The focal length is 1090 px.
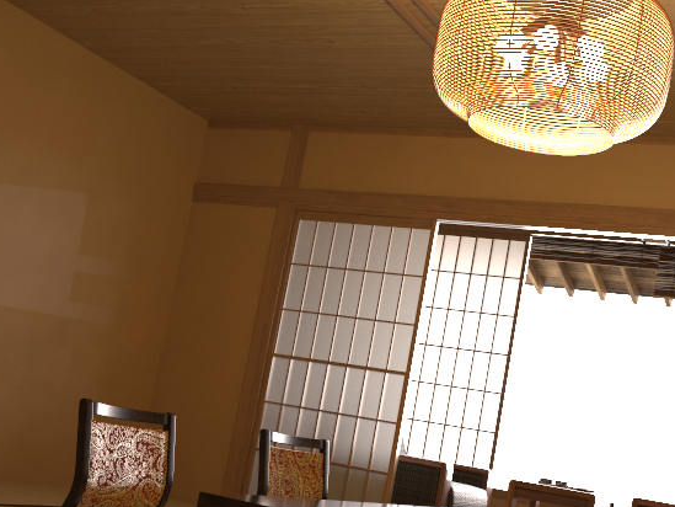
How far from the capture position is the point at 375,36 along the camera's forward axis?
17.6 ft

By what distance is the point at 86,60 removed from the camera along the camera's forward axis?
645cm

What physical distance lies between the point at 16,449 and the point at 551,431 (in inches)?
351

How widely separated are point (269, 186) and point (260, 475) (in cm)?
300

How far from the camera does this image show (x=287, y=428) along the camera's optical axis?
34.1ft

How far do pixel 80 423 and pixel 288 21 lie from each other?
2.58 metres

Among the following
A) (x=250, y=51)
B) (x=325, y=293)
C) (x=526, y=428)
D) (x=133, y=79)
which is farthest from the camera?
(x=526, y=428)

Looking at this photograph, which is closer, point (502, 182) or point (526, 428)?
point (502, 182)

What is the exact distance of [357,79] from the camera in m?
6.04

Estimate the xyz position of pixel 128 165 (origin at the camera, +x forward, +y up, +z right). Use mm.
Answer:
(6825, 538, -1283)

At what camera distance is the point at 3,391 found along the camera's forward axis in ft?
19.9

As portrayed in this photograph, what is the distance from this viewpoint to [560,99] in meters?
3.40

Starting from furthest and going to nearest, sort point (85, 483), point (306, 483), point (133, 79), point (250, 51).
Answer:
point (133, 79) → point (250, 51) → point (306, 483) → point (85, 483)

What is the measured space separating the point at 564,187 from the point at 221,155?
241cm

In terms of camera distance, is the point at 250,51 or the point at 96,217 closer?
the point at 250,51

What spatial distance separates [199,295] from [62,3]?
2185mm

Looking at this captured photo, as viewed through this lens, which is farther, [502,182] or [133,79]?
[133,79]

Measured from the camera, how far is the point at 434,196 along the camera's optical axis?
6.54 m

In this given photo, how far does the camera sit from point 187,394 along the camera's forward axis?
278 inches

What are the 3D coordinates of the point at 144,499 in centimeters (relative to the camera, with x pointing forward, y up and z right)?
(378, -85, -67)

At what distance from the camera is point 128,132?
268 inches

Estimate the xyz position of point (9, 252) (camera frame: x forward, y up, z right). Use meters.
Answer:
(6.04, 0.00, -1.78)

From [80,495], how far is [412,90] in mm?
3297
